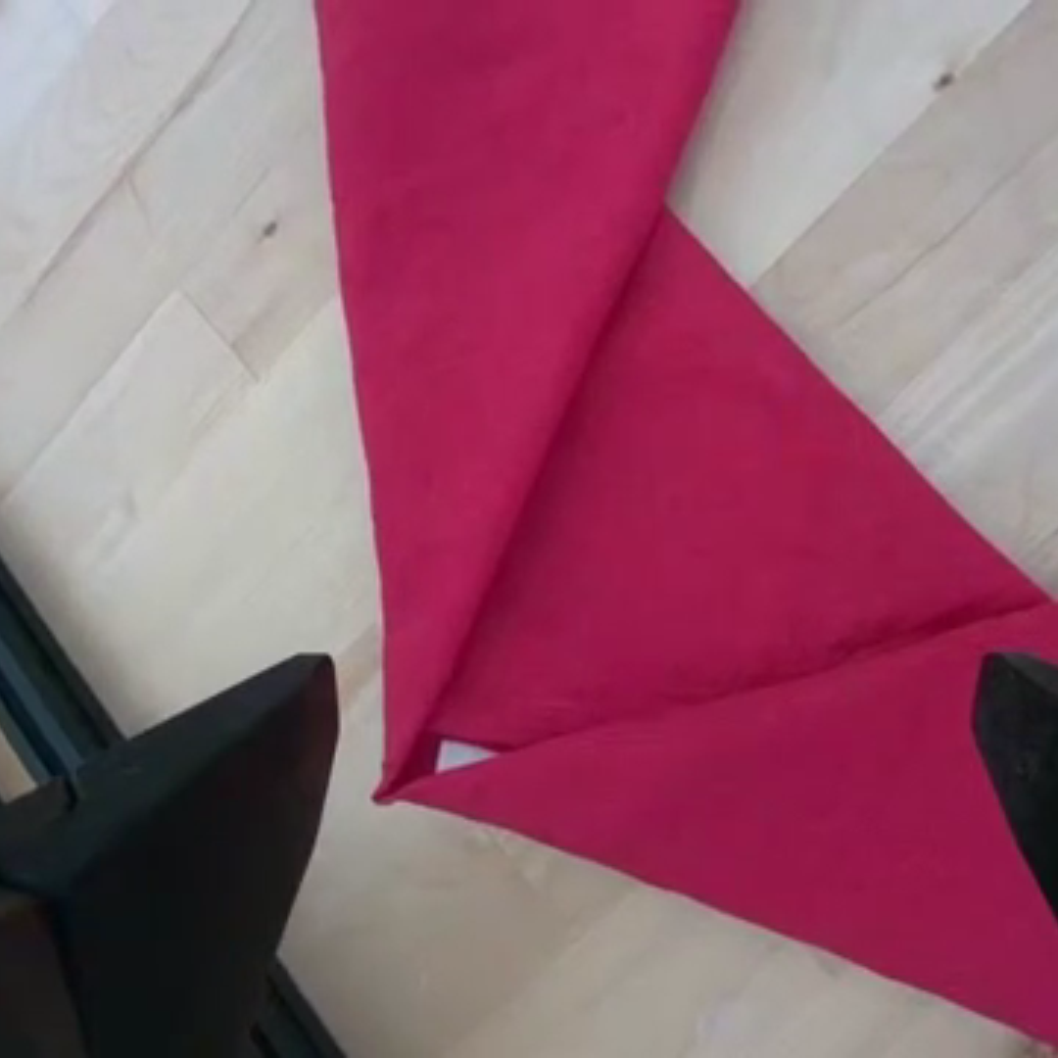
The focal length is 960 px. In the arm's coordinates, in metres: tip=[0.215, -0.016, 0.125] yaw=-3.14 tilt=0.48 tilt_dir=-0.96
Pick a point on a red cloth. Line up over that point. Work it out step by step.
Red cloth: at (697, 601)
Going straight down, the gripper lands at: (776, 634)
Error right in the image ≈ -0.020 m
Error up in the image ≈ 0.008 m
Image right, in the arm's axes = (cos(yaw), sin(yaw)) = (cos(-3.14), sin(-3.14)) = (-1.000, -0.002)
Image up, in the arm's axes = (-sin(yaw), cos(yaw)) = (0.002, -1.000)
Move = error right * image right + error up * image up = -0.020 * (-1.000, -0.002) + 0.008 * (0.002, -1.000) = (0.020, -0.008) m
Goal = tip + move = (0.215, -0.016) + (0.020, -0.008) = (0.235, -0.024) m
Length of the move = sqrt(0.020^2 + (-0.008)^2) = 0.022 m
Lined up to begin with (within 0.02 m)? 0.022 >= 0.02, so no
